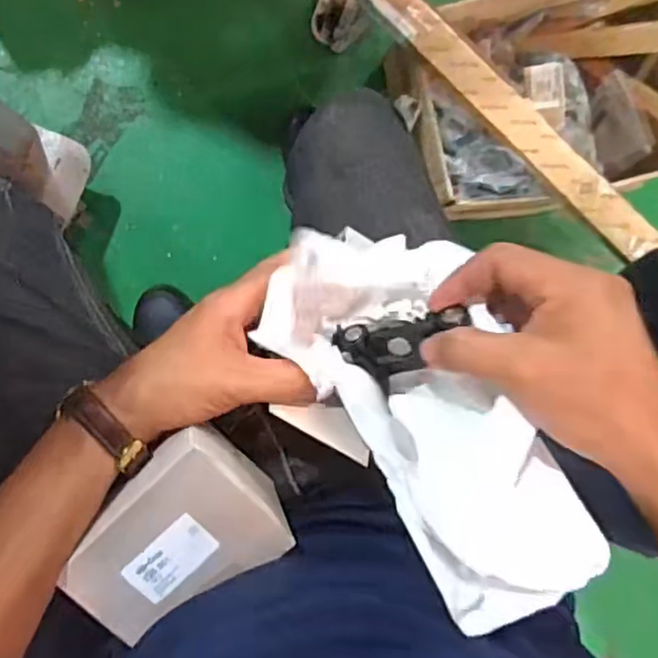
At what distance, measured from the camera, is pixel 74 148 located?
984mm

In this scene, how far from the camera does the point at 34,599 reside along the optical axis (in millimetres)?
355

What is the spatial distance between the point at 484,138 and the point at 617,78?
0.266 m

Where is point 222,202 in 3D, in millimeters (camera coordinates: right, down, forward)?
(-194, -231, 1117)

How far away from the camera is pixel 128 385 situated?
0.374 m

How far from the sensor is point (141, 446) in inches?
15.14

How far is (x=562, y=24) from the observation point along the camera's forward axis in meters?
1.078

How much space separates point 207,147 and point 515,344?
899 millimetres

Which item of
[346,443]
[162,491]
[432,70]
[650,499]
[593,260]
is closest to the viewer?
[650,499]

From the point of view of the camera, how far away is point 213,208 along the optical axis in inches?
43.95

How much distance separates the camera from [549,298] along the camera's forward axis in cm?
34.0

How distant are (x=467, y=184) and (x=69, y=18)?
764 mm

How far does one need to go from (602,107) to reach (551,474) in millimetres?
938

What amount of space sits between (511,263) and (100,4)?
105.2 cm

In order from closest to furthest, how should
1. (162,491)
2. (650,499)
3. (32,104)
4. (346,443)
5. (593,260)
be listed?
(650,499) → (162,491) → (346,443) → (32,104) → (593,260)

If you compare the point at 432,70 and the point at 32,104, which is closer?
the point at 432,70

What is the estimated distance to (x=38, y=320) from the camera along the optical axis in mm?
453

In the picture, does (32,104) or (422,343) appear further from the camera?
(32,104)

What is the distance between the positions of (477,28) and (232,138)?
0.463 metres

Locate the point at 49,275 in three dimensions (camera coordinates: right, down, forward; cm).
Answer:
(-21.7, -4.2, 47.0)

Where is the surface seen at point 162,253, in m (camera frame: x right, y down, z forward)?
(-0.301, -0.138, 1.110)

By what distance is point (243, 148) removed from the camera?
1.118 m

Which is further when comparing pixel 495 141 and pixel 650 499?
pixel 495 141
